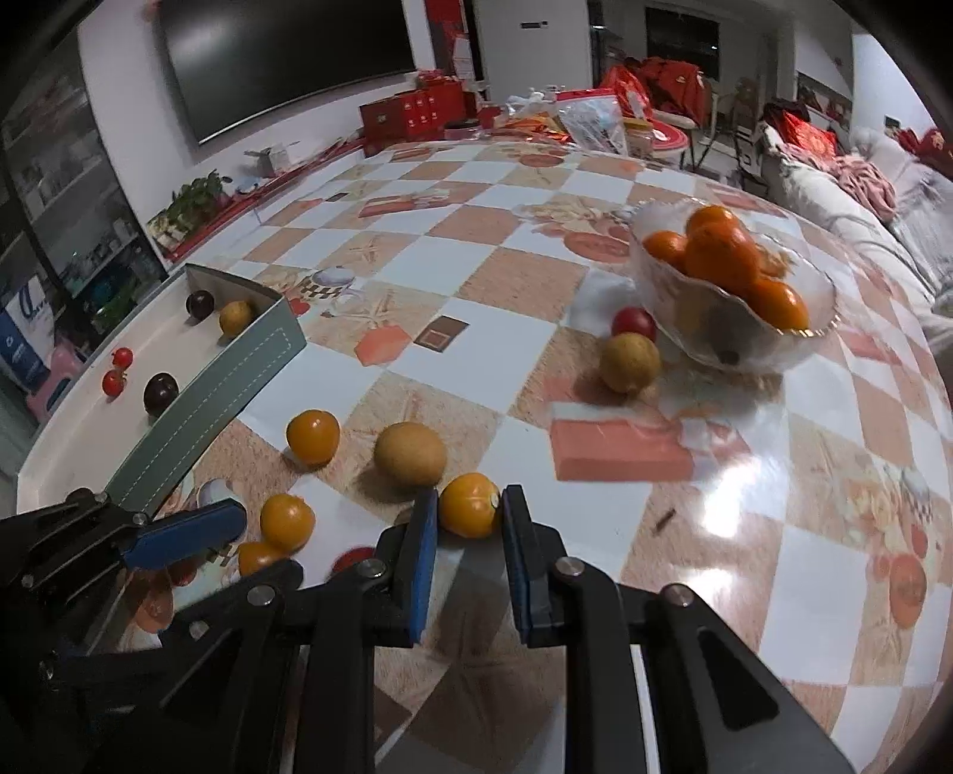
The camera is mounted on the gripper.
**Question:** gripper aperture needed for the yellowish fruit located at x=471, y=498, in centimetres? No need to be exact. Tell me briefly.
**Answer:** I'd put it at 2 cm.

